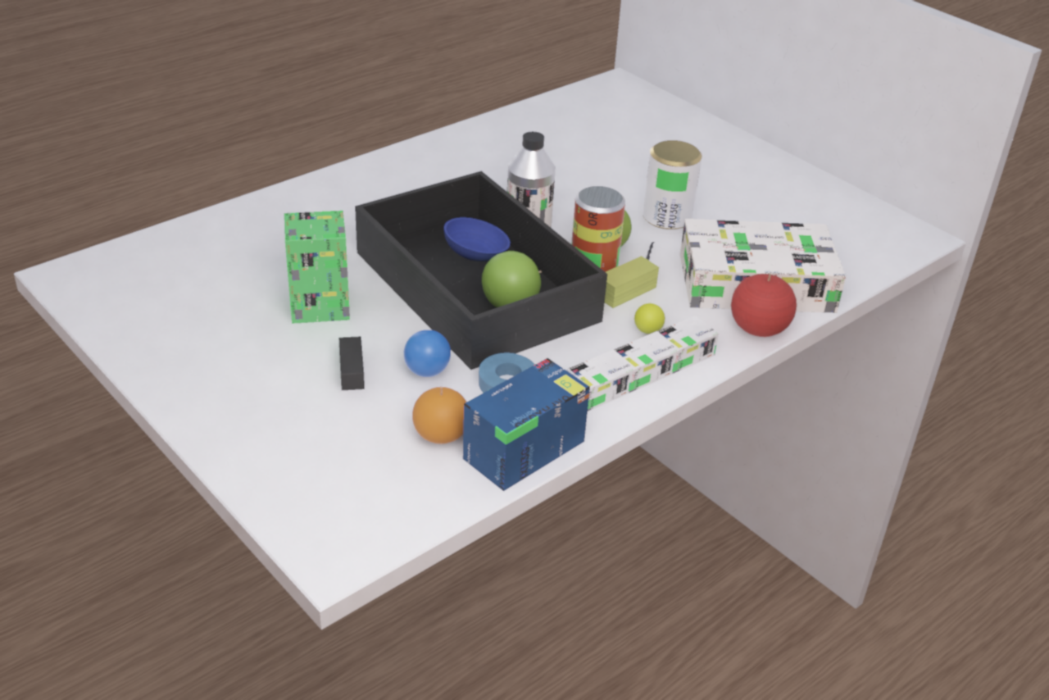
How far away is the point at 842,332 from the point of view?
2029 millimetres

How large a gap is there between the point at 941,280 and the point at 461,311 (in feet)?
2.631

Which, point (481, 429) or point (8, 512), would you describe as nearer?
point (481, 429)

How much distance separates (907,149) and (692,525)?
3.006 feet

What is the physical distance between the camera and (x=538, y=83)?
3.970 m

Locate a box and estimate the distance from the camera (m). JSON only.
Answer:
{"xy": [524, 423], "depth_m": 1.286}

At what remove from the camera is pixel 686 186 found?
1.723 meters

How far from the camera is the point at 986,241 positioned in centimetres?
331.8

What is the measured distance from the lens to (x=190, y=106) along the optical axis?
3.725 metres

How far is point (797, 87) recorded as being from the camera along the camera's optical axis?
1.910m

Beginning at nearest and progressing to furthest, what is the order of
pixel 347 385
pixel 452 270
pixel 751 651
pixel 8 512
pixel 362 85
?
pixel 347 385 → pixel 452 270 → pixel 751 651 → pixel 8 512 → pixel 362 85

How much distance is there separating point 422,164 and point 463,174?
0.069m

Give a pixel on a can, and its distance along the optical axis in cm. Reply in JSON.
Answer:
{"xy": [671, 184], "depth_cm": 171.8}

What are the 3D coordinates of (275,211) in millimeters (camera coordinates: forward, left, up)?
(1755, 358, 199)

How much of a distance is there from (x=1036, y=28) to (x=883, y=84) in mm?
3193

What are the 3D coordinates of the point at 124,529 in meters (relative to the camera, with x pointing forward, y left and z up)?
(2.326, 0.764, -0.343)

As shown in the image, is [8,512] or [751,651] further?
[8,512]

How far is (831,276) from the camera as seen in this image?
5.196 feet

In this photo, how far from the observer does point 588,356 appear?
151.9cm
